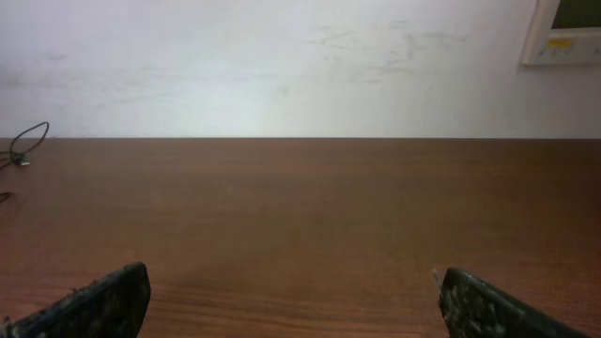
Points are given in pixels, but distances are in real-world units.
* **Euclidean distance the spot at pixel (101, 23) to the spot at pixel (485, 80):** 0.714 m
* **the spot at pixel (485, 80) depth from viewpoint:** 0.546 m
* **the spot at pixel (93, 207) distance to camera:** 0.439 m
